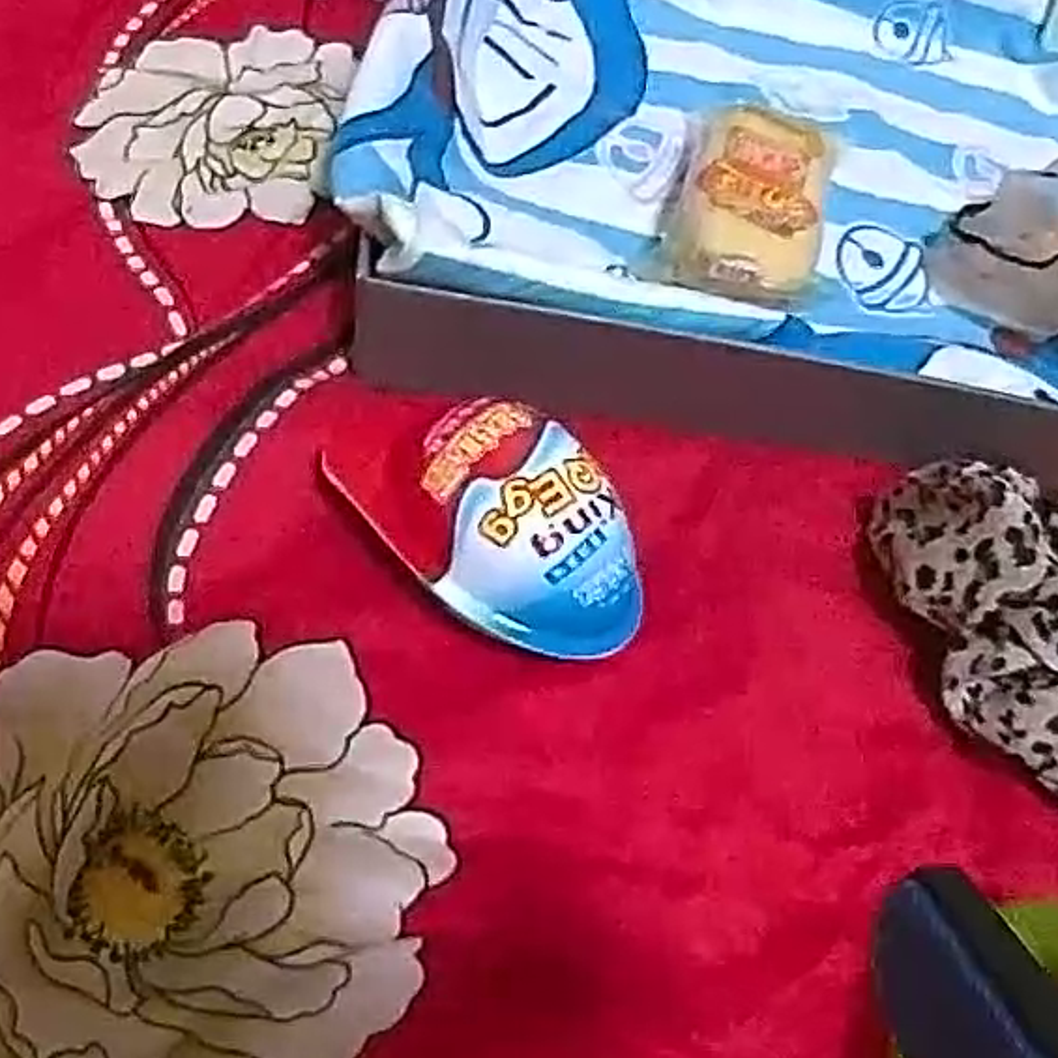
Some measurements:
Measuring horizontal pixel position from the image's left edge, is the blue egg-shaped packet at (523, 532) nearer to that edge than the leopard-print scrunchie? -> Yes.
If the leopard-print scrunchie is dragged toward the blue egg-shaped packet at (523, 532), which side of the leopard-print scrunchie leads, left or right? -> Left.
